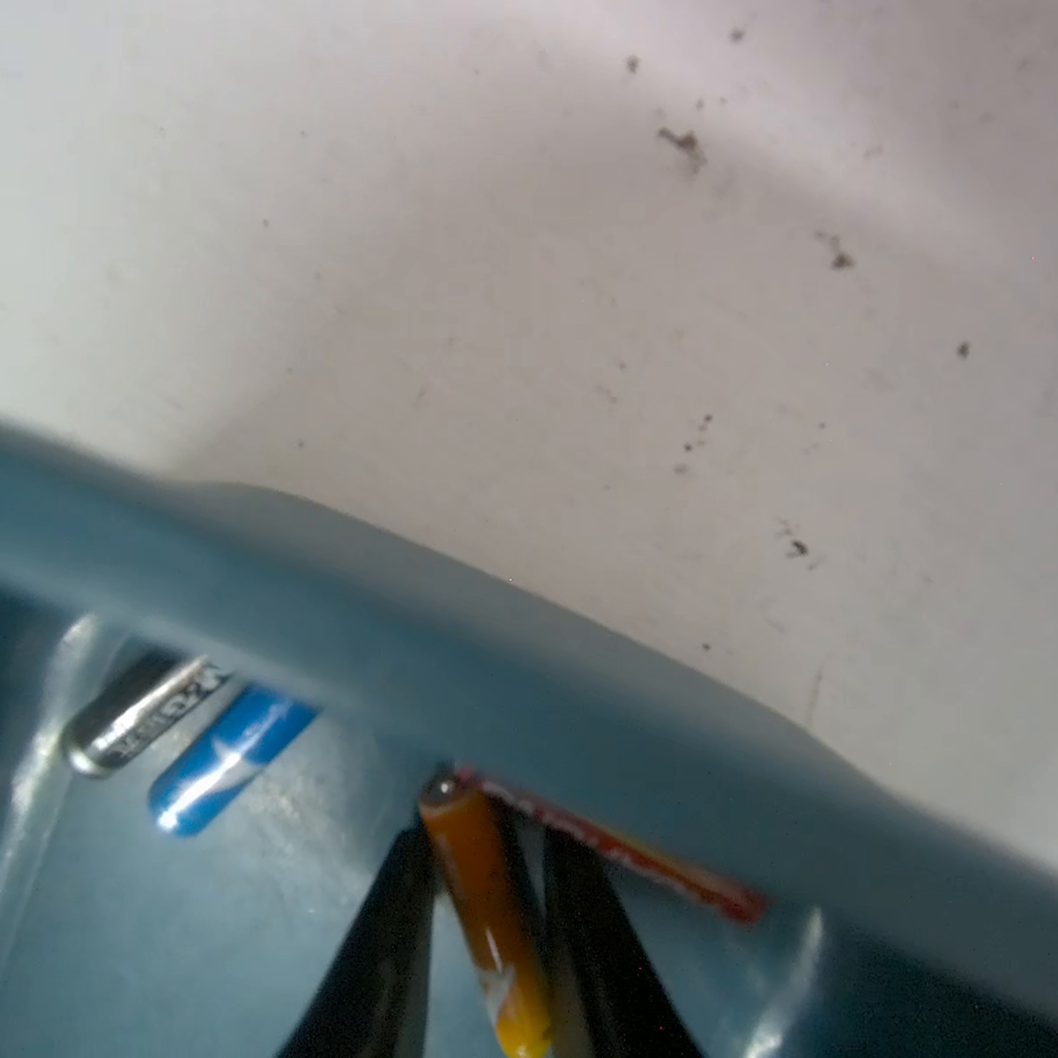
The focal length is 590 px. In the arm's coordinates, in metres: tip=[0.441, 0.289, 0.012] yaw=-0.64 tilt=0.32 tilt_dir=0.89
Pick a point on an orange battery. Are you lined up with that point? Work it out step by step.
Orange battery: pixel (483, 917)
Going straight down, the gripper lands at: (480, 865)
Gap right in the picture ~ 0.001 m
Gap up in the picture ~ -0.001 m
Picture right, in the arm's axes = (cos(yaw), sin(yaw)) = (cos(-0.64), sin(-0.64)) = (0.802, -0.597)
Picture up, in the arm's axes = (-sin(yaw), cos(yaw)) = (0.597, 0.802)
Move = gap right * picture right + gap up * picture up = 0.001 * (0.802, -0.597) + (-0.001) * (0.597, 0.802) = (0.000, -0.001) m
Target = tip + move = (0.441, 0.289) + (0.000, -0.001) = (0.441, 0.288) m
Distance to move = sqrt(0.000**2 + (-0.001)**2) = 0.001 m
Lined up (within 0.02 m)? 0.001 < 0.02, so yes
